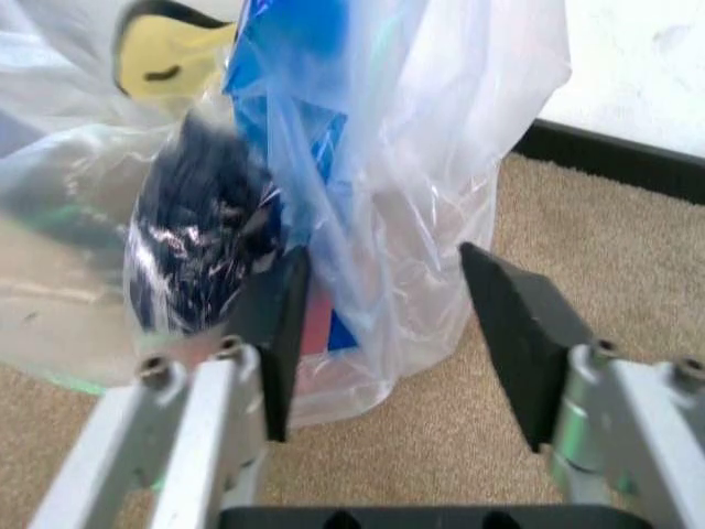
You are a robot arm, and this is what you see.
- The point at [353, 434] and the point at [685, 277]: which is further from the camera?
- It's the point at [685, 277].
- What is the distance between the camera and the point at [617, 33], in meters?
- I'd say 0.466 meters.
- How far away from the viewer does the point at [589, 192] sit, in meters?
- It's about 0.503 meters away.
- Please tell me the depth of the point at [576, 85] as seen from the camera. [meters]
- Approximately 0.518 meters.
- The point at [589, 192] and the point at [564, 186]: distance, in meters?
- I'd say 0.035 meters.
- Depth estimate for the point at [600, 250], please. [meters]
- Looks like 0.462 meters.
